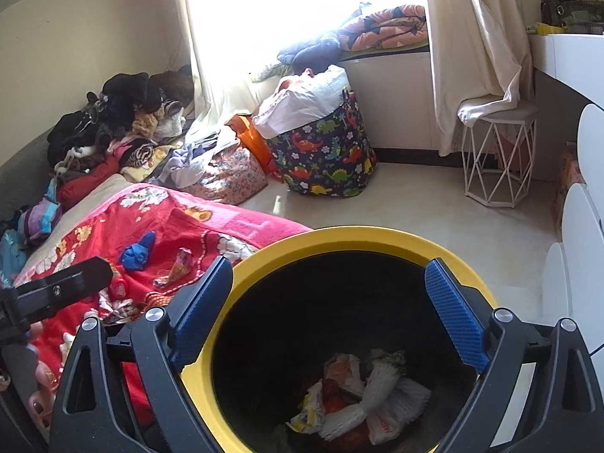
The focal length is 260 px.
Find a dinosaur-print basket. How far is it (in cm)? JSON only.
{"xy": [327, 156], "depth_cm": 120.8}
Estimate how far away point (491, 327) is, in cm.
6.4
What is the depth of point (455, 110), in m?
1.023
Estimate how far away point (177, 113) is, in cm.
157.2
